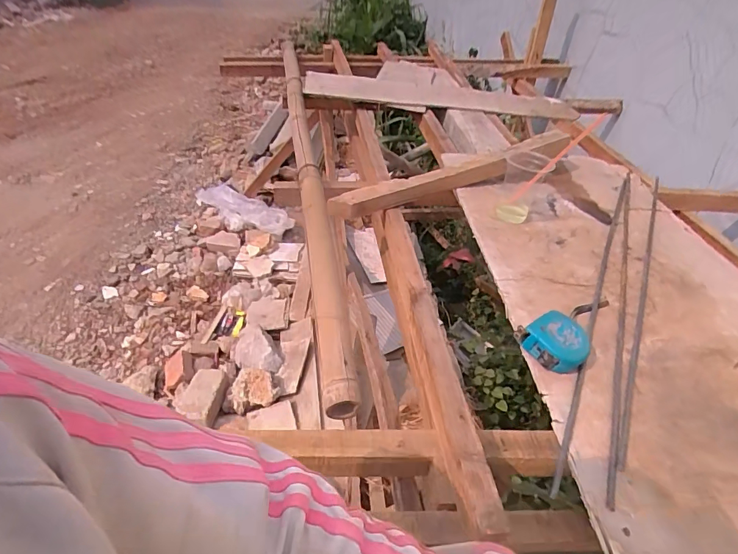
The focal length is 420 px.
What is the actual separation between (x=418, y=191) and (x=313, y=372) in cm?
86.8

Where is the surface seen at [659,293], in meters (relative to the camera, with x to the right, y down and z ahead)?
(0.479, 0.027, 0.697)

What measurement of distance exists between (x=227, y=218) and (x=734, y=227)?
199.1 centimetres

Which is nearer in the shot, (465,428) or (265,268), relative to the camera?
(465,428)

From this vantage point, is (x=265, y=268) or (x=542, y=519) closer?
(x=542, y=519)

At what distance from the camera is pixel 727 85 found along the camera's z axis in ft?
4.41

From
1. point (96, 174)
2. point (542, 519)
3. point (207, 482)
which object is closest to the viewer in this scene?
point (207, 482)

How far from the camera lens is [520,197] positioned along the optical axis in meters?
0.86

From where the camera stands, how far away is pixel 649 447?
490 mm

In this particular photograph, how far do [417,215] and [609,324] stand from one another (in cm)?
182.3

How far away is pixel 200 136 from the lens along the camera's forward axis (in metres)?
2.43

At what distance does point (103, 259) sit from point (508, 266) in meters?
1.86

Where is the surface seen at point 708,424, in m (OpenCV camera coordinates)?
(0.414, 0.180, 0.516)

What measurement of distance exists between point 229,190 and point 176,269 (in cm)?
44.8

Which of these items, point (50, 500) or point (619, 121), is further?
point (619, 121)

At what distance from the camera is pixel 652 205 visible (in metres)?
0.92

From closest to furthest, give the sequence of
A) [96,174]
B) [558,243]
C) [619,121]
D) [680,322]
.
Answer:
[680,322] → [558,243] → [619,121] → [96,174]

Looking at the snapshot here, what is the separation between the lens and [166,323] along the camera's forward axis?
173.1 centimetres

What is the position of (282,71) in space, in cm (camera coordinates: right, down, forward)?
(-27.8, -65.8, 135.2)

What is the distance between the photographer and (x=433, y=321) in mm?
616

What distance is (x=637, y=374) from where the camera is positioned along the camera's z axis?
56.7 cm

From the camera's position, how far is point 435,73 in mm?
1499

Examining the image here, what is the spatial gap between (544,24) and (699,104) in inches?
43.81
